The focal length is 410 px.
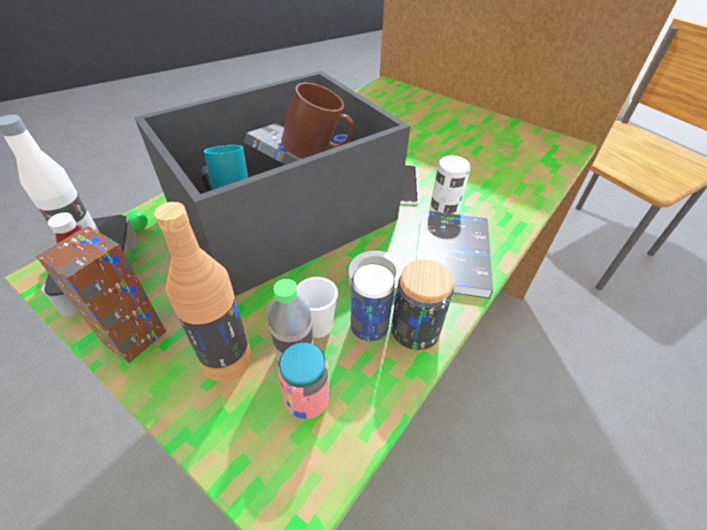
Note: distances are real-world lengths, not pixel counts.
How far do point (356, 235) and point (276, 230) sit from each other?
7.84 inches

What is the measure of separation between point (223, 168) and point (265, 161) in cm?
24.3

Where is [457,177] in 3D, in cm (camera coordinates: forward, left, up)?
(81.6, -20.8, 17.6)

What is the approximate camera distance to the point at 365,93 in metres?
1.336

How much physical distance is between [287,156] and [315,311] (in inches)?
12.45

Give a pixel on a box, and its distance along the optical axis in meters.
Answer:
(104,291), 0.545 meters

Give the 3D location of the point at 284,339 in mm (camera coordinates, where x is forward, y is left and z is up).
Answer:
(566, 97, -104)

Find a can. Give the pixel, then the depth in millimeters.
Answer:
(371,302), 596 millimeters

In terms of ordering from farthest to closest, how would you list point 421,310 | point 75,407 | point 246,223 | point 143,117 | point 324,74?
point 75,407, point 324,74, point 143,117, point 246,223, point 421,310

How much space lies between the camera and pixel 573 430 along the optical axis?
1.269m

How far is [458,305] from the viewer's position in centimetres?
73.3

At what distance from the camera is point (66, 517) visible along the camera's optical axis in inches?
42.49

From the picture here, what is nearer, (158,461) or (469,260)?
(469,260)

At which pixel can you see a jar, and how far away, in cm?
(421, 304), 57.9 cm

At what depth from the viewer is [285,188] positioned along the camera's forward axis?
650mm

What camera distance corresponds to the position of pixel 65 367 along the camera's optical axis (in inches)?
54.26

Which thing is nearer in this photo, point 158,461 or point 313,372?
point 313,372

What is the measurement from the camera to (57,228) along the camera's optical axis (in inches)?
22.72

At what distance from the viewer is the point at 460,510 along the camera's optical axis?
43.74 inches

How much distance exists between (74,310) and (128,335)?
16.6 cm
